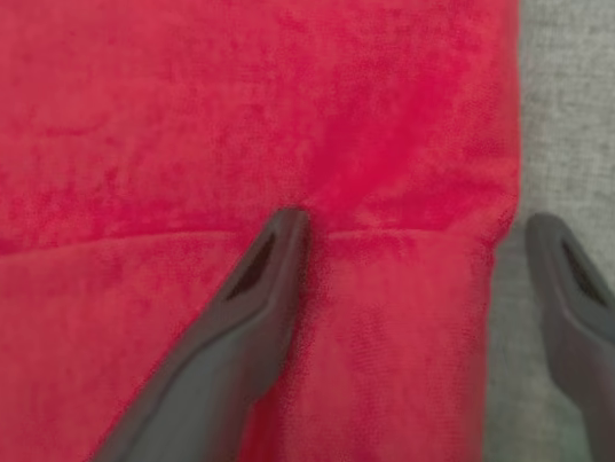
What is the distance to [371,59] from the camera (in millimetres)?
104

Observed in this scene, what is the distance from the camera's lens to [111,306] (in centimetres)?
10.9

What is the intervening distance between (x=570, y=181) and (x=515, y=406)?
0.130ft

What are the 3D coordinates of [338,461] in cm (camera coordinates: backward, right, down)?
(-9.0, 0.5, 3.6)

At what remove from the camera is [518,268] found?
0.094m

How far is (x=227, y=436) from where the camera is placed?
75 millimetres

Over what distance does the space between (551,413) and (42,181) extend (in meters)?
0.104

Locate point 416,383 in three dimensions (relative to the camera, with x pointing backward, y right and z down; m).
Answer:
(-0.087, 0.017, 0.024)

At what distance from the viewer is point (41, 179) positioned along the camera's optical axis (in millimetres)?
120

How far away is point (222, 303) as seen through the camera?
8.8cm

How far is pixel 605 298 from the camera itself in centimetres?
7.9

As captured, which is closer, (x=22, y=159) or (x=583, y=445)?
(x=583, y=445)

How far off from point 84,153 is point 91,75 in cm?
1.6

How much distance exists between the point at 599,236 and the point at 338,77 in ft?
0.184

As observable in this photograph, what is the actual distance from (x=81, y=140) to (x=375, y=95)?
0.059 metres

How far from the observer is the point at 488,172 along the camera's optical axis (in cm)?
9.4

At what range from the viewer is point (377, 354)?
0.300 ft

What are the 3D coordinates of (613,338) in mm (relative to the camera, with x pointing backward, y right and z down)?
(-73, 42, 15)

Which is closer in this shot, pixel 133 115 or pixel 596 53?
pixel 596 53
